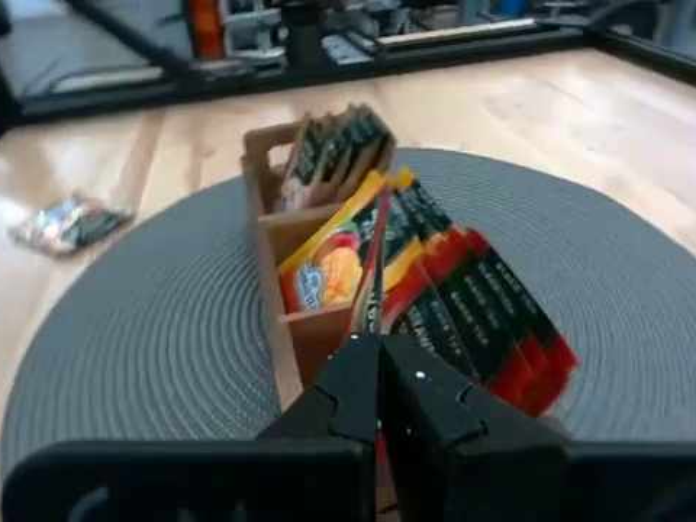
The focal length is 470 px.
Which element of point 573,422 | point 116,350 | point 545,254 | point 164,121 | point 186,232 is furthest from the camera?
point 164,121

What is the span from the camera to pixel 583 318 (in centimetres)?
24.2

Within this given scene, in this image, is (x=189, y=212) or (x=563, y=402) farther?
(x=189, y=212)

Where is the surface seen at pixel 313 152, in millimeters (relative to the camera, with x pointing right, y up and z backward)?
(-19, 59, -260)

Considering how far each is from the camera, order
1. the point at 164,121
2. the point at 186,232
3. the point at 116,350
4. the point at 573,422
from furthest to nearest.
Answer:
1. the point at 164,121
2. the point at 186,232
3. the point at 116,350
4. the point at 573,422

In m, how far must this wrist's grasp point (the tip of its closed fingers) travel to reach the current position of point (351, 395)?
0.04

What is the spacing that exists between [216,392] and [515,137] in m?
0.33

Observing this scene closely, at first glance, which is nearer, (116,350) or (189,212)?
(116,350)

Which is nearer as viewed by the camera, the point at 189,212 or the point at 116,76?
the point at 189,212

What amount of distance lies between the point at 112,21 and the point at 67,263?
316 millimetres

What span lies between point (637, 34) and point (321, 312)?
637mm

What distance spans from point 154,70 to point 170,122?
129 mm

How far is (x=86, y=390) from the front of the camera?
0.22m

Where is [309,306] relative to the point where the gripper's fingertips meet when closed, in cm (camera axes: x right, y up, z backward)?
(-2.4, -0.1, -10.4)

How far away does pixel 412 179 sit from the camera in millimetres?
233

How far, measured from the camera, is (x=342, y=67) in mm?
557

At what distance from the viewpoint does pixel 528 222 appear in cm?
31.0

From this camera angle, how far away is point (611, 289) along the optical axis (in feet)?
0.85

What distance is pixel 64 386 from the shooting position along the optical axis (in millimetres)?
220

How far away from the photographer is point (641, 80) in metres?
0.51

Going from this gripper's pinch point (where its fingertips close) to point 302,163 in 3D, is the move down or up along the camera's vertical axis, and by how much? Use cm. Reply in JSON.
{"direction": "up", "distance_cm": 7.5}

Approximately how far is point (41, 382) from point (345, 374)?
0.693ft

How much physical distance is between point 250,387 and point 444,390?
15.5 cm

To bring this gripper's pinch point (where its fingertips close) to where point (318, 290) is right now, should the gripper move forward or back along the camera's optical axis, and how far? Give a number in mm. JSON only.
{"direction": "forward", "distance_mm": 106}

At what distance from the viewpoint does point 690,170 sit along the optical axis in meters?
0.35

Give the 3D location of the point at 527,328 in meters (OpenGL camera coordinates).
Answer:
(0.055, -0.021, -0.149)

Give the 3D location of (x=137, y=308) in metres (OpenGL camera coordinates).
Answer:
(-0.120, -0.027, -0.263)
